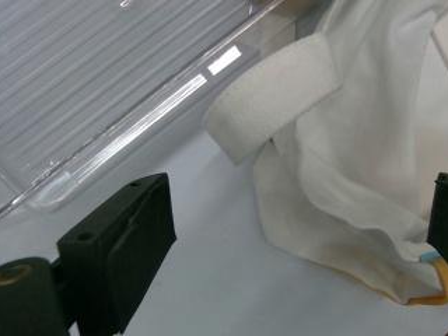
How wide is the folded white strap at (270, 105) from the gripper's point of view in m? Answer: approx. 0.022 metres
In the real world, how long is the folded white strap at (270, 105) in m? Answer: approx. 0.056 metres
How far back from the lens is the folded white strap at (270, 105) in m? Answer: approx. 0.106 metres
